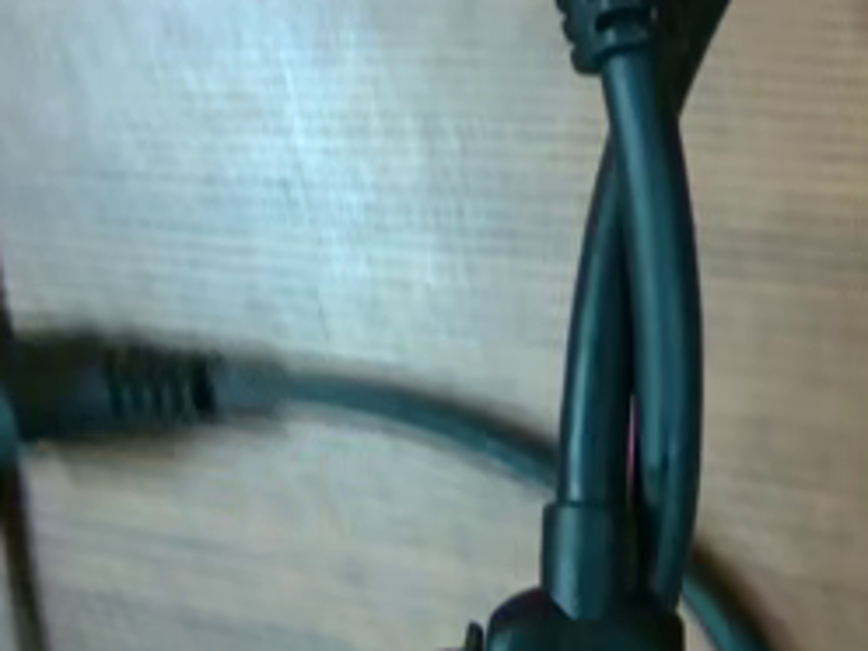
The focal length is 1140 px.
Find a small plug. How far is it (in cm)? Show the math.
Position in the image: (57, 386)
Edge pixels: (53, 335), (68, 442)
Size in the image = sqrt((68 - 53)^2 + (442 - 335)^2) = 108 px
Physical size: about 1.6 cm
Distance from the camera = focal length * physical size / size in the image = 1140 * 1.6 / 108 = 16.9 cm
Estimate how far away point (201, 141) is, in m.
0.156
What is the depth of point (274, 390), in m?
0.150
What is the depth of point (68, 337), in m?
0.162
